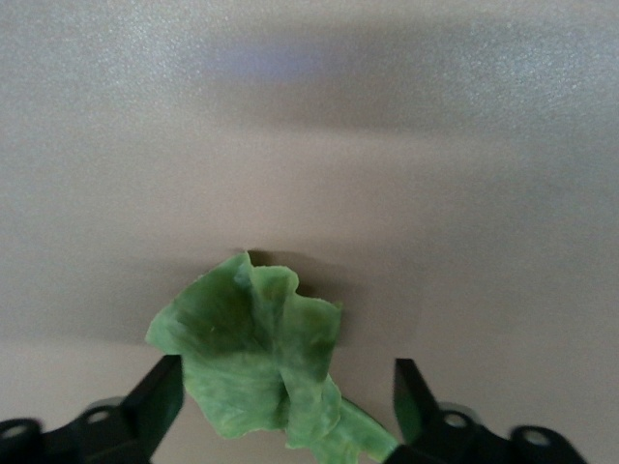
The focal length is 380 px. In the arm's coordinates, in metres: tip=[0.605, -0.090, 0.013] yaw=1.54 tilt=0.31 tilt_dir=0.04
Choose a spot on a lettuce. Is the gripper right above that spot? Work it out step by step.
Lettuce: pixel (256, 362)
Spot straight below the gripper: (289, 377)
Offset right in the picture ≈ -0.013 m
Offset up in the picture ≈ 0.010 m
Picture right, in the arm's axes = (cos(yaw), sin(yaw)) = (cos(1.54), sin(1.54)) = (0.031, 1.000)
Picture up, in the arm's axes = (-sin(yaw), cos(yaw)) = (-1.000, 0.031)
Move = offset right × picture right + offset up × picture up = -0.013 × (0.031, 1.000) + 0.010 × (-1.000, 0.031) = (-0.010, -0.013) m
Target = tip + move = (0.605, -0.090) + (-0.010, -0.013) = (0.595, -0.103) m
Length of the move = √((-0.010)² + (-0.013)²) = 0.016 m
Lined up (within 0.02 m)? 0.016 < 0.02, so yes
